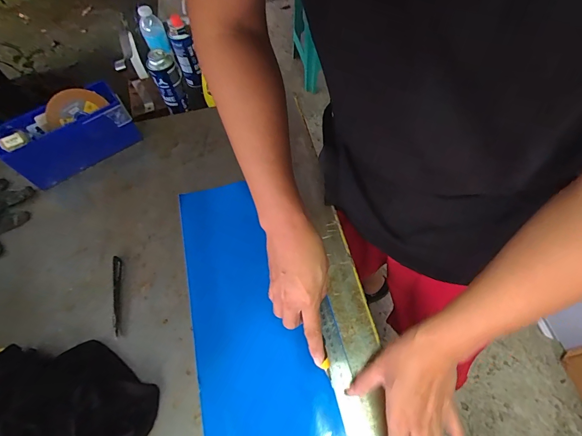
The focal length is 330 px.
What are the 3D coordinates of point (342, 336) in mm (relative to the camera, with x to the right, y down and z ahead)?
(73, 167, 482)

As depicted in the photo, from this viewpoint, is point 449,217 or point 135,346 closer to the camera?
point 449,217

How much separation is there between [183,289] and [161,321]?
0.054 metres

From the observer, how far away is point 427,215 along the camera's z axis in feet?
1.467

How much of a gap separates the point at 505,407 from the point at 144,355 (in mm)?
1132

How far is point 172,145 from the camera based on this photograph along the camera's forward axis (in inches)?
26.61

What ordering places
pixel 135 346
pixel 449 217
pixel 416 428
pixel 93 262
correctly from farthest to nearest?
pixel 93 262, pixel 135 346, pixel 449 217, pixel 416 428

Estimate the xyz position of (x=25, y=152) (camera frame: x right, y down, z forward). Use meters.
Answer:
(-0.447, -0.112, 0.572)

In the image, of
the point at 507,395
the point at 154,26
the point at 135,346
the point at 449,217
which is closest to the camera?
the point at 449,217

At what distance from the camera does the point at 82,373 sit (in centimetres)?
45.9

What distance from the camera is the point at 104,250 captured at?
58.3cm

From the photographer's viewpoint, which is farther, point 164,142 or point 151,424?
point 164,142

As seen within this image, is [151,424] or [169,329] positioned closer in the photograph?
[151,424]

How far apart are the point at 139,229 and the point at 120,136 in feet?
0.661

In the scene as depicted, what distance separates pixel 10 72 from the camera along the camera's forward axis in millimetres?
1692

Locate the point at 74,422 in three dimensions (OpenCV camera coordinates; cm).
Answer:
(-25.9, 24.5, 42.0)

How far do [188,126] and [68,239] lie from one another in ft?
1.002

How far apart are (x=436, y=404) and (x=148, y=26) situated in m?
1.045

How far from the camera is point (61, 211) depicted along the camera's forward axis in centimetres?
63.6

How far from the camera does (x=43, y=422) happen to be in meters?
0.412

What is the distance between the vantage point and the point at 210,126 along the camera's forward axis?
693 mm

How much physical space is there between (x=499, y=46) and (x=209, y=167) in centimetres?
52.1

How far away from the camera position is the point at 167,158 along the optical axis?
659 mm
